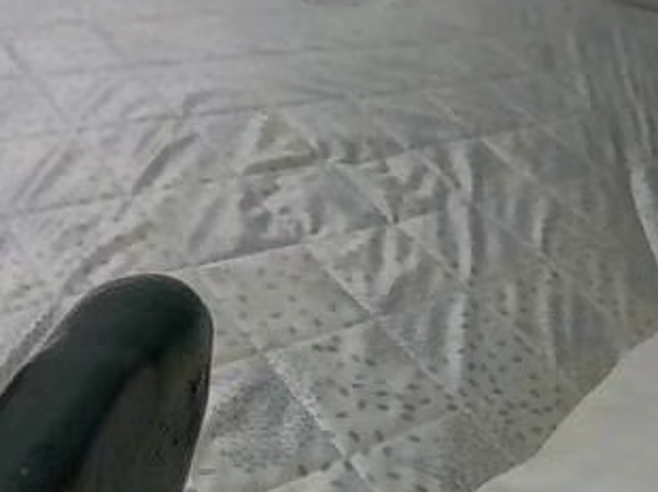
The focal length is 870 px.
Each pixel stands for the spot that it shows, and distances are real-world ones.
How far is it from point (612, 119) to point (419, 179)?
313mm

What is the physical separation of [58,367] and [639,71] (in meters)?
1.142

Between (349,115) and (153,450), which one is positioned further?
(349,115)

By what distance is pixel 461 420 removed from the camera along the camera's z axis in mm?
581

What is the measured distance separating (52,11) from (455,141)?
424 mm

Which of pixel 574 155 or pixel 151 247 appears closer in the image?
pixel 151 247

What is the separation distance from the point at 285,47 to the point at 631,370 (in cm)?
58.0

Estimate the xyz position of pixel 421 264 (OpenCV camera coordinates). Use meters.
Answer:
(0.076, 0.016, 0.710)

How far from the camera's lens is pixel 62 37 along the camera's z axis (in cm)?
88.1

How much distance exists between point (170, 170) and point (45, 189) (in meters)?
0.100

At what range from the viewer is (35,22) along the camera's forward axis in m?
0.894

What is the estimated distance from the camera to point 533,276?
726 millimetres

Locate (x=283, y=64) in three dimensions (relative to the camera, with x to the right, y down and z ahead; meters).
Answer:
(-0.045, -0.187, 0.927)

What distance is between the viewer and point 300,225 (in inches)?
28.23

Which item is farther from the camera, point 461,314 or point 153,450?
point 461,314

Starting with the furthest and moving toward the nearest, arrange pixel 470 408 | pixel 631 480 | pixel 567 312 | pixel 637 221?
pixel 637 221 > pixel 567 312 > pixel 470 408 > pixel 631 480

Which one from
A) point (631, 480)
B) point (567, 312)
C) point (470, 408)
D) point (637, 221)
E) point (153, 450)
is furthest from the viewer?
point (637, 221)

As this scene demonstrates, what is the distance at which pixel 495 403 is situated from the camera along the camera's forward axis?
59.9 cm

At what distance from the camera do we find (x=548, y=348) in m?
0.657

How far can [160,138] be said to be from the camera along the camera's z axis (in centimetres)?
77.4

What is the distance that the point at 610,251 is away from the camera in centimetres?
78.0

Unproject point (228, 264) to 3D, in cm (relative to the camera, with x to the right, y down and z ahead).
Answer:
(-7.4, 1.5, 66.3)

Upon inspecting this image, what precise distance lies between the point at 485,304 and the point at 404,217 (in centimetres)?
11.6
